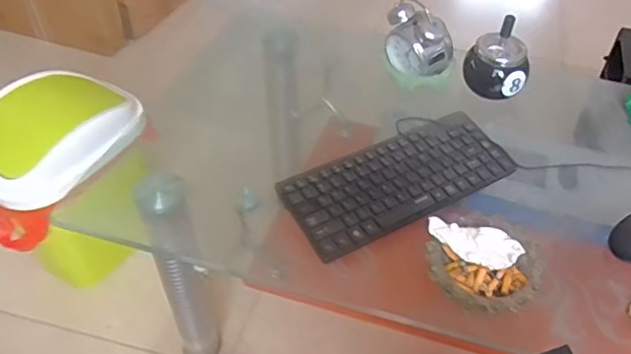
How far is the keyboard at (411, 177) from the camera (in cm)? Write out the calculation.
Edges: (298, 226), (488, 136)
Actual span ≈ 27.0 cm
Span in pixels = √((488 − 298)² + (226 − 136)²) = 210 px
Focal length ≈ 560 px
Distance from the camera = focal length × actual span ÷ span in pixels = 560 × 27.0 ÷ 210 = 72.0 cm
